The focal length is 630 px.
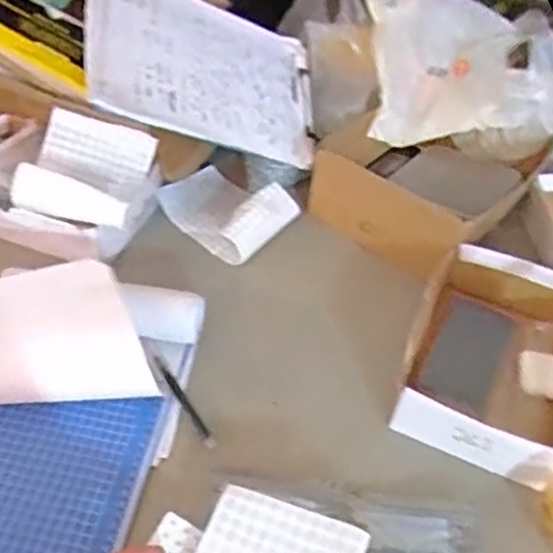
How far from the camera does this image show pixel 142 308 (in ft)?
2.159

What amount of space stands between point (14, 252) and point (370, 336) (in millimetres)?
429

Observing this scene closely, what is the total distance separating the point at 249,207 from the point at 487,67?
16.62 inches

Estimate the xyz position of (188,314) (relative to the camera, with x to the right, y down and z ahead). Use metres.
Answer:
(-0.093, 0.040, 0.665)

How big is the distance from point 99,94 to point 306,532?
1.581 ft

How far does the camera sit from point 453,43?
3.119ft

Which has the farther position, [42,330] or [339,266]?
[339,266]

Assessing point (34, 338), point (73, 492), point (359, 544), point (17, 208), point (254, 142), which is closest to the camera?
point (359, 544)

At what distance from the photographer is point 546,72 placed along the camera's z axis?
880mm

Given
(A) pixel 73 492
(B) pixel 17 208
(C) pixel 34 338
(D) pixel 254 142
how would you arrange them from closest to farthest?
(A) pixel 73 492 < (C) pixel 34 338 < (B) pixel 17 208 < (D) pixel 254 142

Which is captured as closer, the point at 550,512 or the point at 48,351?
the point at 550,512

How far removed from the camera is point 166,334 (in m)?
0.664

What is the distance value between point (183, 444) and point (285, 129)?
43.7 cm

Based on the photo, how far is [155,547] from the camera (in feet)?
1.618

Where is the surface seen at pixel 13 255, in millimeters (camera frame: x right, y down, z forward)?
(-313, -25, 749)

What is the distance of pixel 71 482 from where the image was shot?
55.8 centimetres

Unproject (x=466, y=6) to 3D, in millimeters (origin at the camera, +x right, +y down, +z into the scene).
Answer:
(271, -385, 921)

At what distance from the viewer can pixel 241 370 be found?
25.94 inches

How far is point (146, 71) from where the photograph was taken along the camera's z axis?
0.747 metres

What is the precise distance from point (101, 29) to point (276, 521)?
56.4 cm

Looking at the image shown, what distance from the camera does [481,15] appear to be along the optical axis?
93.5 centimetres

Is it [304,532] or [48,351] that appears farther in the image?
[48,351]

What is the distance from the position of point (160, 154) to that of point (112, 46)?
0.138 meters
